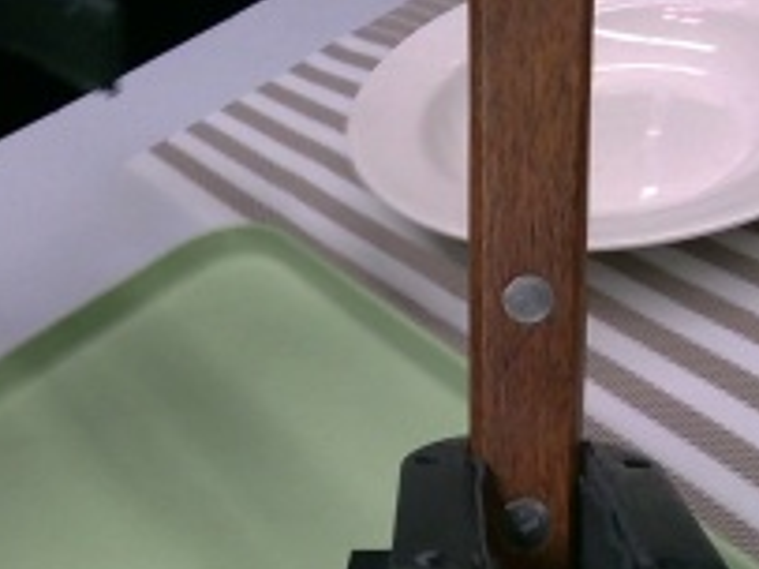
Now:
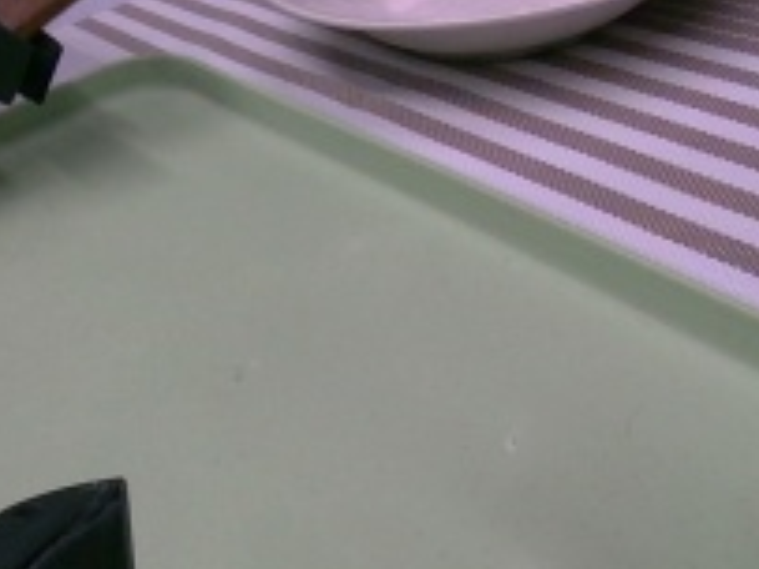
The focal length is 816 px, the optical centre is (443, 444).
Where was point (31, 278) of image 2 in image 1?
[143, 537]
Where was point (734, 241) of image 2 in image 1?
out of view
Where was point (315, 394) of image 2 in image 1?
out of view
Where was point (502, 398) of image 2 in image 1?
out of view
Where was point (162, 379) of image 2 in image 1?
out of view
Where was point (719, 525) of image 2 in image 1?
out of view
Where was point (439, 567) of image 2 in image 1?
out of view
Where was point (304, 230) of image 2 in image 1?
hidden
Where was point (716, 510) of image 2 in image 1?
out of view
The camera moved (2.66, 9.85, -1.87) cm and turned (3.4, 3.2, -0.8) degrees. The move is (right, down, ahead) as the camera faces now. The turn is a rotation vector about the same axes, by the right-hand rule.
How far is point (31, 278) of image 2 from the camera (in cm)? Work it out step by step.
Same point in image 1: (143, 537)
Lens distortion: small
Without the rotation = (143, 537) rotated by (-3.4, -3.2, 0.8) degrees = (86, 584)
Disparity in y = 584 - 278 = 306 px
Pixels from centre = 584 - 444 = 140 px
Depth = (focal length × move down - pixels from centre × move ahead) / disparity = (816 × 9.85 - 140 × (-1.87)) / 306 = (8037.6 - (-261.8)) / 306 = 8299.4 / 306 = 27.1 cm
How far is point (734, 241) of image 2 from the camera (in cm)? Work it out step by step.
Same point in image 1: out of view, so can't triangulate
Estimated depth ≈ 23.0 cm
